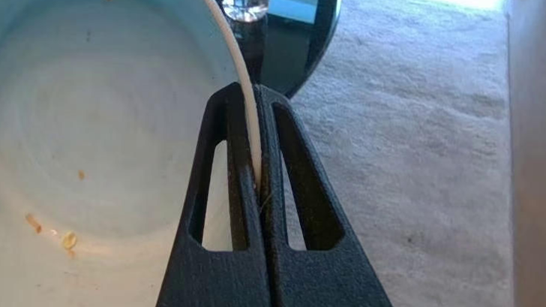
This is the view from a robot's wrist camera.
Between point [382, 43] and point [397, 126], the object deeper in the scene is point [382, 43].
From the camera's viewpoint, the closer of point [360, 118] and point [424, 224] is point [424, 224].
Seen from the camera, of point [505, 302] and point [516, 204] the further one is point [516, 204].
